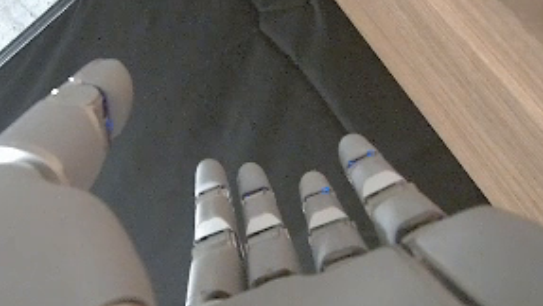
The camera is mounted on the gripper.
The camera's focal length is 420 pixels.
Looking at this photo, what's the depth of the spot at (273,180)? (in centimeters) The distance between the lens and the spot at (273,180) is 52.5 cm.
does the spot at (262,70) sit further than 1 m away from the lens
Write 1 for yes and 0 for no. 0
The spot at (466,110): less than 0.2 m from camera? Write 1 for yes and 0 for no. 0
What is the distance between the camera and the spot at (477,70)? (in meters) The distance from the camera to the spot at (477,70) is 0.357 m.
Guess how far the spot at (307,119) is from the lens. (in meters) The spot at (307,119) appears at a camera distance of 0.549 m.
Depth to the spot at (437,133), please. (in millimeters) From where the picture was taken, the spot at (437,133) is about 501 mm away.
